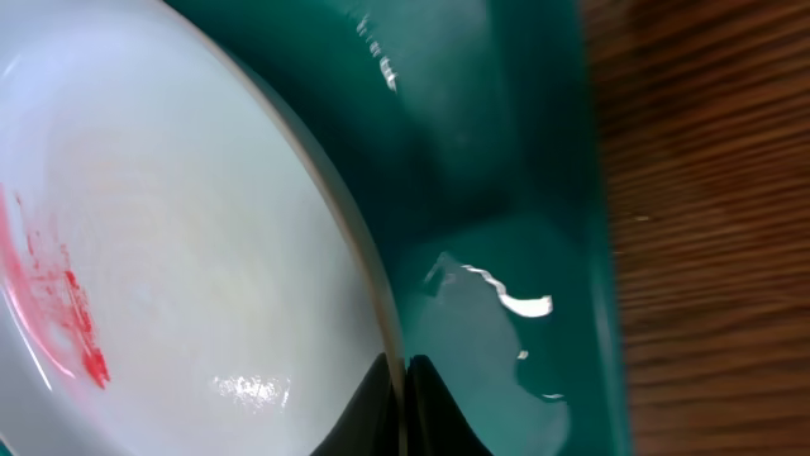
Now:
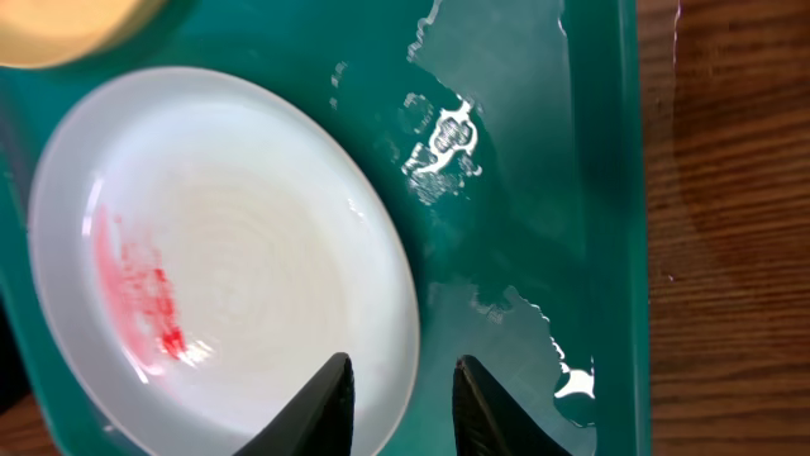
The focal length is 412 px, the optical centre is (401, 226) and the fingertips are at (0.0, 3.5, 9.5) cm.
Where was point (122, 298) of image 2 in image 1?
[33, 301]
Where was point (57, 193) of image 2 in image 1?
out of view
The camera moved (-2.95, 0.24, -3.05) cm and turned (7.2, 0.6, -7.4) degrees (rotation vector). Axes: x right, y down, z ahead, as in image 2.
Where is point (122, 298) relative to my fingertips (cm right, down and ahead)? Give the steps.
Match in image 1: (33, 301)
Lens distortion: small
With the camera's turn undone = (33, 301) rotated by (-7.2, -0.6, 7.4) degrees = (6, 306)
Disparity in x = 6 - 122 = -116 px
Pixels from centre = 6 - 401 = -395 px
Depth = (focal length * move right - pixels from centre * move ahead) / disparity = (412 * (-2.95) - (-395) * (-3.05)) / (-116) = (-1215.4 - 1204.75) / (-116) = -2420.15 / (-116) = 20.9 cm
Right of the camera: about -14.3 cm
Down from the camera: about 3.7 cm
From the fingertips = (right, down, depth) - fingertips = (-14.3, 3.7, 20.9) - (0.0, 3.5, 9.5) = (-14.3, 0.2, 11.4) cm
Is that point where the fingertips would close? no
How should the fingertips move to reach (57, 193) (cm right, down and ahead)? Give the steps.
Match in image 1: out of view, so can't triangulate
Estimated depth: about 18.8 cm
Right of the camera: about -15.9 cm
Down from the camera: about -1.5 cm
From the fingertips = (right, down, depth) - fingertips = (-15.9, -1.5, 18.8) - (0.0, 3.5, 9.5) = (-15.9, -5.0, 9.3) cm
Is that point where the fingertips would close? no
